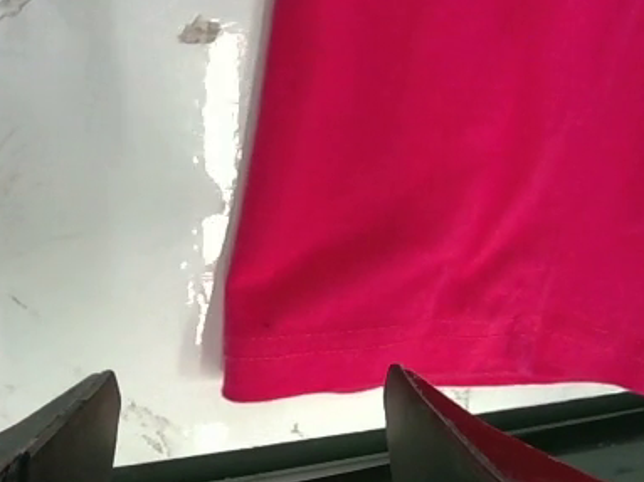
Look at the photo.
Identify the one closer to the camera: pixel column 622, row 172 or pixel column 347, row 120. pixel column 347, row 120
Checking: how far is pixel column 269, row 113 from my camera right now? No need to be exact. ~19cm
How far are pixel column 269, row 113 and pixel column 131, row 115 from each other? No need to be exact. ~4cm
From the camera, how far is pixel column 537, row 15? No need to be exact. ~21cm
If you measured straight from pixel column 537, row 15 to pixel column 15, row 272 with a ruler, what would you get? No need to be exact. ~17cm
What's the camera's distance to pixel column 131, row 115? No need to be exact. ~18cm
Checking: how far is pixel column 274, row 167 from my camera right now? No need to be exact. ~20cm
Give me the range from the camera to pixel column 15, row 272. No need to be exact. ~18cm
